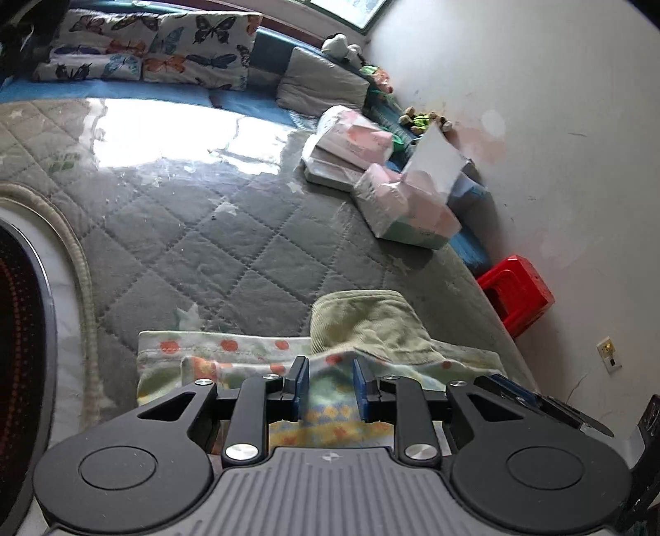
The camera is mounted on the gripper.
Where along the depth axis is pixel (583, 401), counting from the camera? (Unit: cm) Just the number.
111.2

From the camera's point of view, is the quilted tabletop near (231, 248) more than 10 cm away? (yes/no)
yes

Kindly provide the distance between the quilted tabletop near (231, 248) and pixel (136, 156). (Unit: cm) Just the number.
14.5

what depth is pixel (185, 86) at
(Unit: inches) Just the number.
44.8

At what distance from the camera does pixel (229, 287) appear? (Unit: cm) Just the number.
20.2

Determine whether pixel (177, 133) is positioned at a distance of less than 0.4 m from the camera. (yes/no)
yes

